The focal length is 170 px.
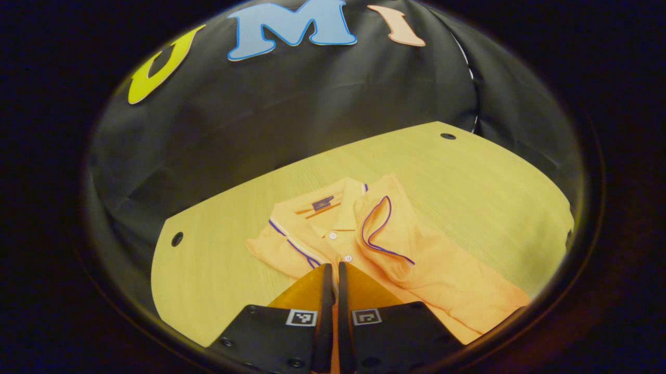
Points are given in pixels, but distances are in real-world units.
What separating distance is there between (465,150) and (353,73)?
43.5 centimetres

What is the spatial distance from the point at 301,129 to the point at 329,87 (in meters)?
0.173

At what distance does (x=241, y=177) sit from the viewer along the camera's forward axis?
467 mm

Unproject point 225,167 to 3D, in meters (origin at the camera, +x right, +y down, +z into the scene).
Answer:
(-0.325, -0.081, 0.423)

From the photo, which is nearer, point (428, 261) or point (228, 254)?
point (428, 261)

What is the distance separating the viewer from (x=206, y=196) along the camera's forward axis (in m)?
0.443

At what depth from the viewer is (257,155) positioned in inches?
17.74

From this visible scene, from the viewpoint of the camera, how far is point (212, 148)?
0.373 metres

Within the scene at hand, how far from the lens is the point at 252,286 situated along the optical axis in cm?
18.3

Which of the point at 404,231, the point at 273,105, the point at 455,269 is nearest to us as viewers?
the point at 455,269

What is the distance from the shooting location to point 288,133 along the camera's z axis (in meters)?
0.449

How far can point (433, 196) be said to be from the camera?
262 mm

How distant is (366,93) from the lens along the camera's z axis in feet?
1.477

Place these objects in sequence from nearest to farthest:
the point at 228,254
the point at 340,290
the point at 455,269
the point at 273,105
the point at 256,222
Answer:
the point at 340,290
the point at 455,269
the point at 228,254
the point at 256,222
the point at 273,105

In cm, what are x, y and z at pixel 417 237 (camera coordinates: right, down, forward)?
(9.7, 6.1, 16.6)

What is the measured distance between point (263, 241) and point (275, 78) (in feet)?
1.459

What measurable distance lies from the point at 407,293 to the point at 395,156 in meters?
0.375

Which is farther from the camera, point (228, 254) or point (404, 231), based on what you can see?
point (228, 254)

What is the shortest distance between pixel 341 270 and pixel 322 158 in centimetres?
42.6

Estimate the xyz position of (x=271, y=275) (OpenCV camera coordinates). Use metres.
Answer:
(-0.088, 0.138, 0.199)

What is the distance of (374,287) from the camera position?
83mm

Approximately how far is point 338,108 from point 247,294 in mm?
556

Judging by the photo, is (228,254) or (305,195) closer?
(228,254)
